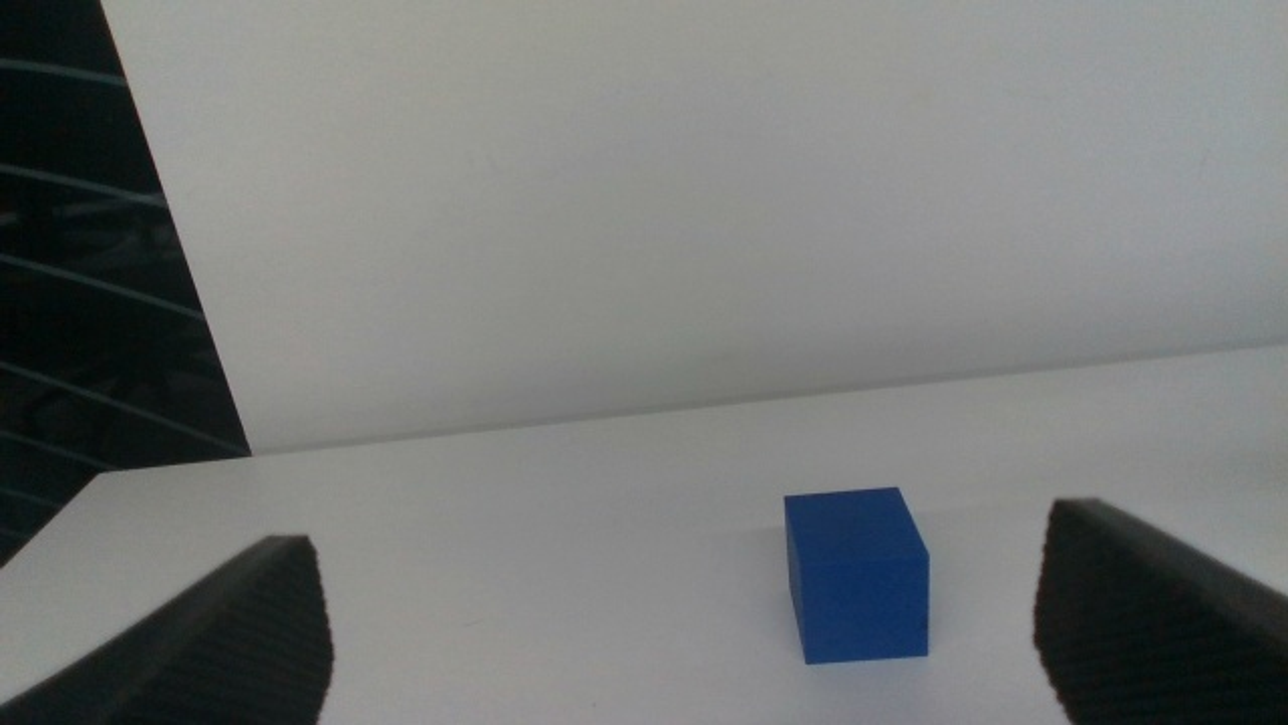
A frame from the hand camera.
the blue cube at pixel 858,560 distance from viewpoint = 35 cm
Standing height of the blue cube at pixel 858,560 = 5 cm
